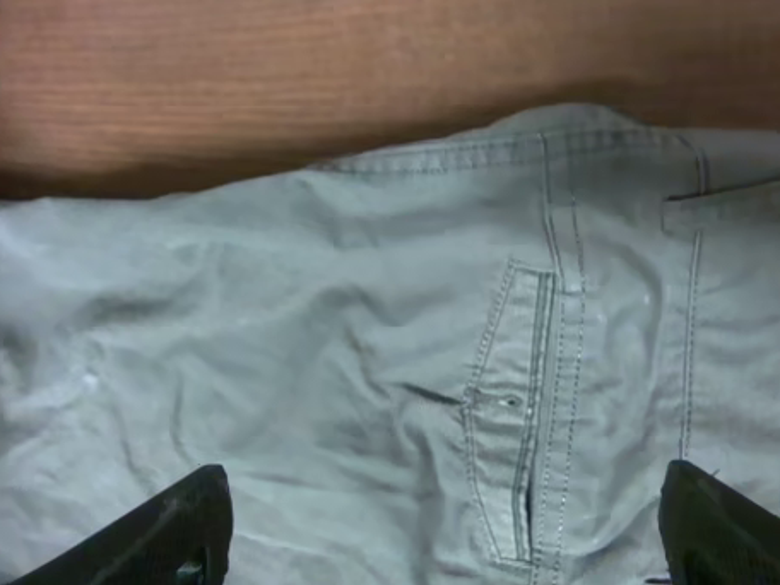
How far is it from the fingertips to the cloth at pixel (440, 327)? A rough figure will do.
7 inches

